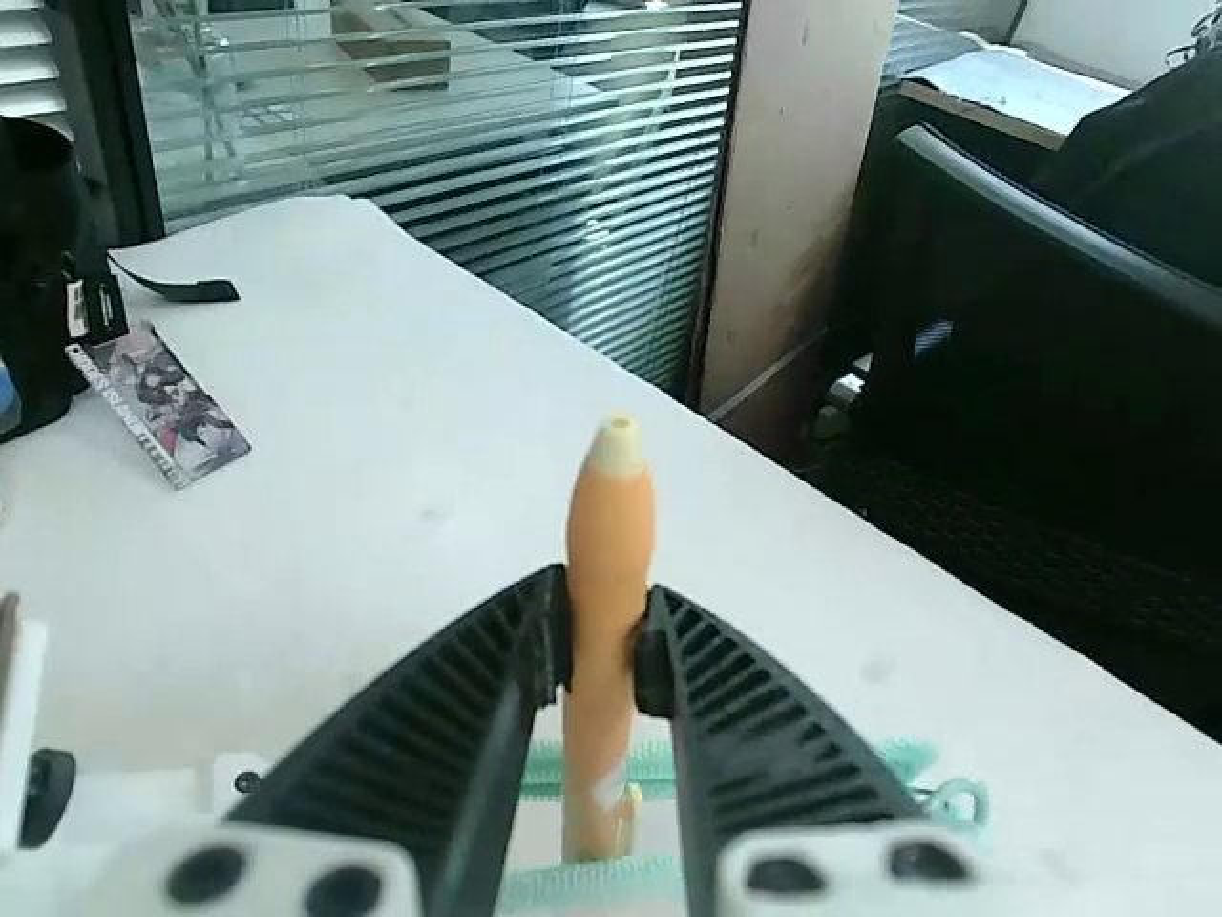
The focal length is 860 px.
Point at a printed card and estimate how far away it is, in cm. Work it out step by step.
Pixel: (161, 398)
Edges: (113, 344), (216, 470)
Size in the image = sqrt((216 - 113)**2 + (470 - 344)**2) = 163 px
True size ~ 9.4 cm
Distance = focal length * true size / size in the image = 860 * 9.4 / 163 = 49.6 cm
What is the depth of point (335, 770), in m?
0.089
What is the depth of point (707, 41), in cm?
109.2
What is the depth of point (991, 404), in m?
0.641
